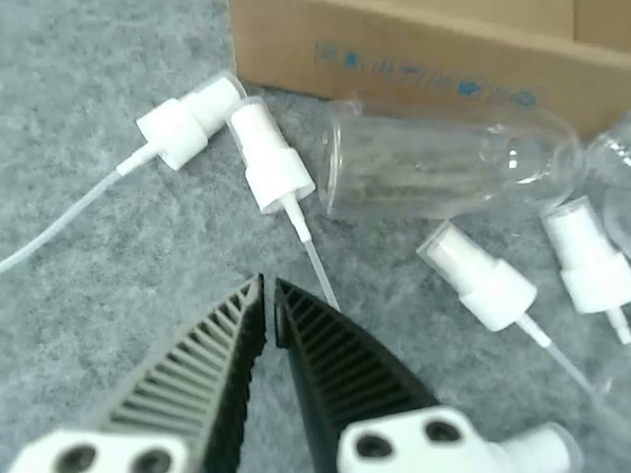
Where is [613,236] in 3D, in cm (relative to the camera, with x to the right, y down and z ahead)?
(10.9, -0.2, 16.2)

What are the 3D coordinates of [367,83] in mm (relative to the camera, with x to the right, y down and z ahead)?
(20, -58, 165)

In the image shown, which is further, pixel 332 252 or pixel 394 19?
pixel 332 252

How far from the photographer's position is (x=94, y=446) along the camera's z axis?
70mm

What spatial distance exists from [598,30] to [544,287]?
10.4cm

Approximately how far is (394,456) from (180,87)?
0.165 meters

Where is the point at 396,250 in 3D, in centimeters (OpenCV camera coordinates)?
(3.1, 0.4, 16.8)

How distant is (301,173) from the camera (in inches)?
6.14

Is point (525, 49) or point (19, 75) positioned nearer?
point (525, 49)

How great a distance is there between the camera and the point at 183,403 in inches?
3.35

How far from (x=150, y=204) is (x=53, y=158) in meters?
0.044

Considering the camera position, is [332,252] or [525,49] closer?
[525,49]

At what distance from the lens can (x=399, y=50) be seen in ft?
0.477

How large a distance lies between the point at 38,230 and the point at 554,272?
195 millimetres

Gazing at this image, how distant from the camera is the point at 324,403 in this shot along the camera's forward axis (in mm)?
86

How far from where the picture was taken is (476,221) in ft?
0.561

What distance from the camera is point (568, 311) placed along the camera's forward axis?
0.163m

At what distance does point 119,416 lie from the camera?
82 mm

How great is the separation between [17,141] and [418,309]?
0.171 metres

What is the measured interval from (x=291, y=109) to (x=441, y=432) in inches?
5.52

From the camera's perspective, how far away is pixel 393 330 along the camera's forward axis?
0.161 metres
